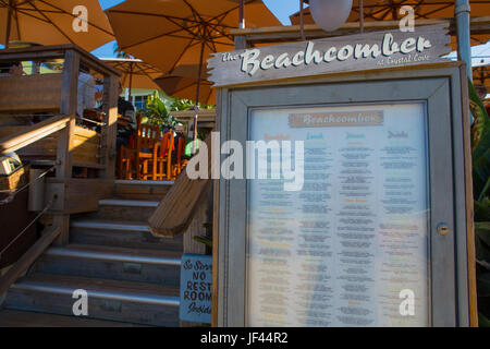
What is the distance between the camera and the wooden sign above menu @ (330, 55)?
Estimated at 126.5 cm.
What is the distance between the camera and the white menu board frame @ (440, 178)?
Estimated at 120.9 cm.
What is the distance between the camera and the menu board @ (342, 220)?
Estimated at 126.7 cm.
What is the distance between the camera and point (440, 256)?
Estimated at 120.1 cm.
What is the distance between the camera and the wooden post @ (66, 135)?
Estimated at 300.0 cm.
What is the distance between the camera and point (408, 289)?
Estimated at 122.7 cm.
